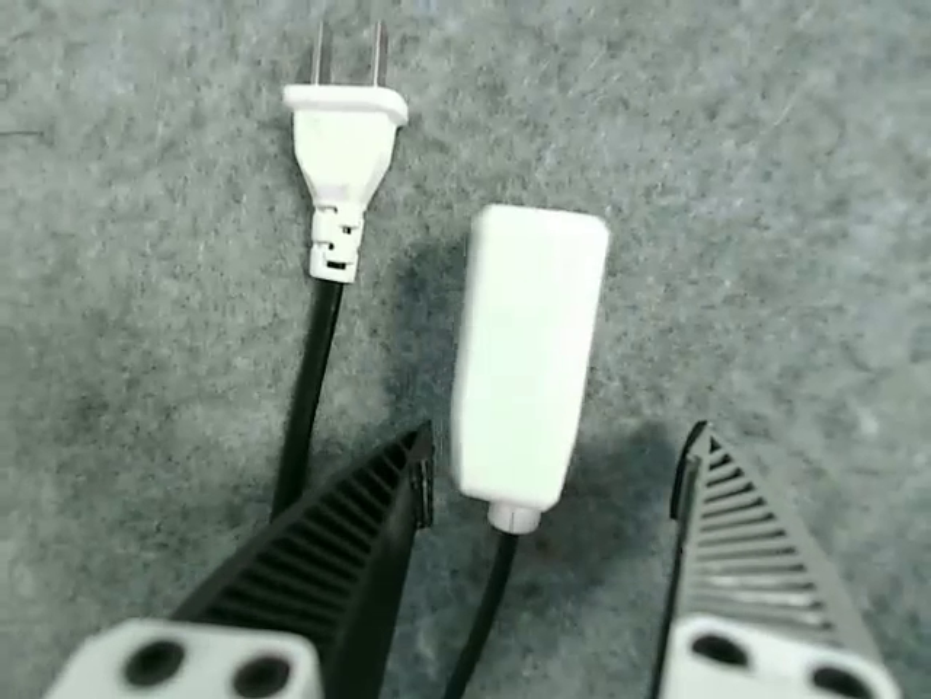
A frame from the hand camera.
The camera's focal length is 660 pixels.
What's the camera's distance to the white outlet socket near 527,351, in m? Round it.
0.11m.
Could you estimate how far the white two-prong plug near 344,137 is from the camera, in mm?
135mm.
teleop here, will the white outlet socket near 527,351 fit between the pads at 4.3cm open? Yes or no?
Yes.
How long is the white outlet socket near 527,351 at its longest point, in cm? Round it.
5cm.
